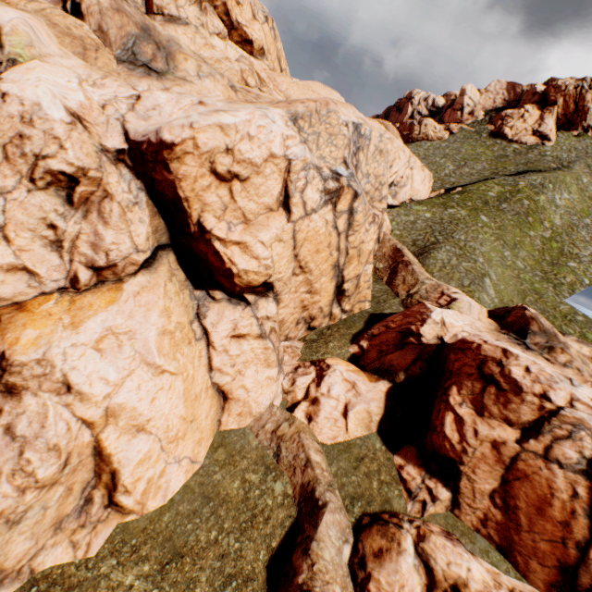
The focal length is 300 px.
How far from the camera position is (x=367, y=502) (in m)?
14.3

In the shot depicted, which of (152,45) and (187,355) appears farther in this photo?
(152,45)

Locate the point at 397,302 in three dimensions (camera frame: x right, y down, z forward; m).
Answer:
(9.36, 0.64, 27.36)

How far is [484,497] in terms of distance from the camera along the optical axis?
545 inches

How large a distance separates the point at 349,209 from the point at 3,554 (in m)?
21.6

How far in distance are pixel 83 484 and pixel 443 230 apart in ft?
125

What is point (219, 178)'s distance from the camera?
1452 cm

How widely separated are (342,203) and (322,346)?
10.4 meters

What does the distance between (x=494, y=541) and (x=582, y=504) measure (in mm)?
3980

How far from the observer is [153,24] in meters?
20.5

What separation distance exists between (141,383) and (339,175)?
15.5 metres

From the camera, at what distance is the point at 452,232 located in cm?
3478

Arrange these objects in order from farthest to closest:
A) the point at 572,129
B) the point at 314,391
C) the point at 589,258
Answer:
1. the point at 572,129
2. the point at 589,258
3. the point at 314,391

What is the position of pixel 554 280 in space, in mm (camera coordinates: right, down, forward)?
(29670, -1752, 33969)

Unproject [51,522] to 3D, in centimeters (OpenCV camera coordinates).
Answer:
(-922, 852, 1116)

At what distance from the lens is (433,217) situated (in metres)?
37.4

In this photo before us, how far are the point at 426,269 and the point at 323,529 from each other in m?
25.3

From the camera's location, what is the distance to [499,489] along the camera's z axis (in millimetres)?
13633

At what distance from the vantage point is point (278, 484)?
14438 millimetres

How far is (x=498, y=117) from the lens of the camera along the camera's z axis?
70125 mm

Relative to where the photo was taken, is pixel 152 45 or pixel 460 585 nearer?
pixel 460 585

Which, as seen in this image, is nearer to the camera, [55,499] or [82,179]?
[55,499]

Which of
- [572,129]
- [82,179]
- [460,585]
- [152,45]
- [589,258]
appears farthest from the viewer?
[572,129]
